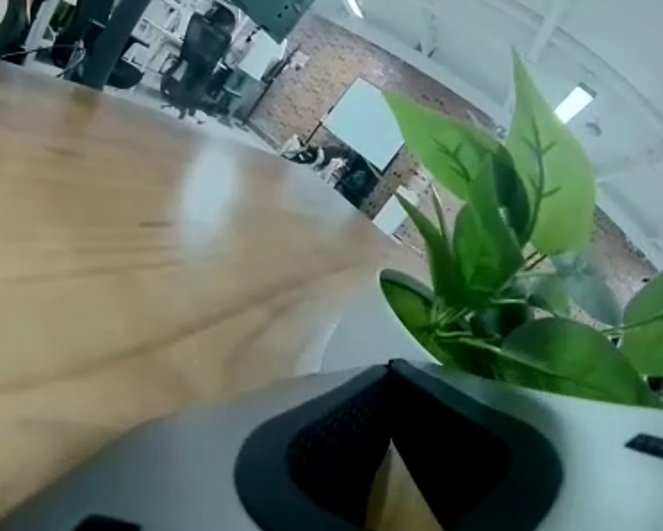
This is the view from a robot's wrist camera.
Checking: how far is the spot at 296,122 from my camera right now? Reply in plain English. The z-distance from the camera to the spot at 296,122 is 3579 mm.
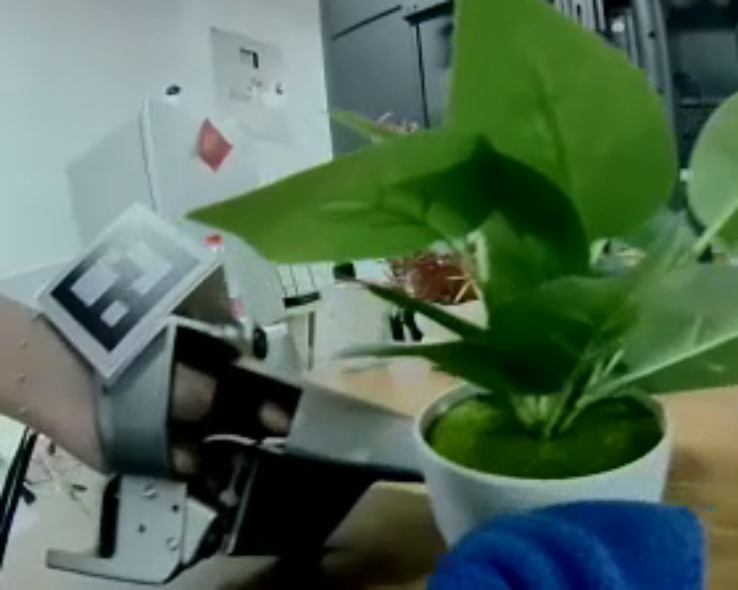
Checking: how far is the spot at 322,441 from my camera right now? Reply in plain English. The z-distance from the camera to the spot at 322,441 is 154 mm.
